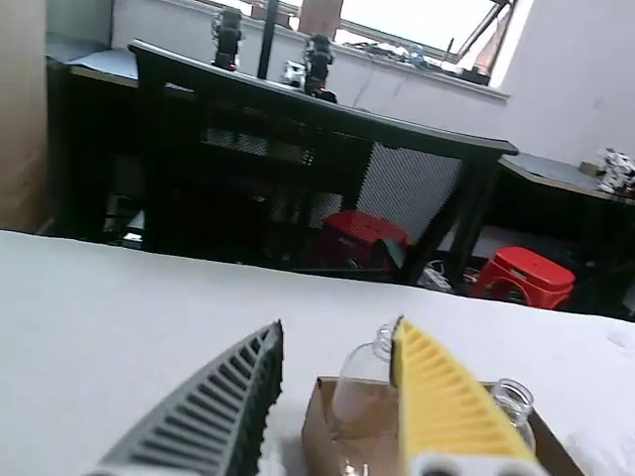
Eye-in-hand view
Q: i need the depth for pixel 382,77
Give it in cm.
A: 202.7 cm, roughly.
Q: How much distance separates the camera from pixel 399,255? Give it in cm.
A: Roughly 71.6 cm from the viewpoint.
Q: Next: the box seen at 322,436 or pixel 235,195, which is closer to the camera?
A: That's the box seen at 322,436.
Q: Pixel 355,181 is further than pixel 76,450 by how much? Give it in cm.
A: Pixel 355,181 sits 33.5 cm further back.
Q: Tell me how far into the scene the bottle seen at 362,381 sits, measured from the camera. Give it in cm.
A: 23.9 cm, roughly.
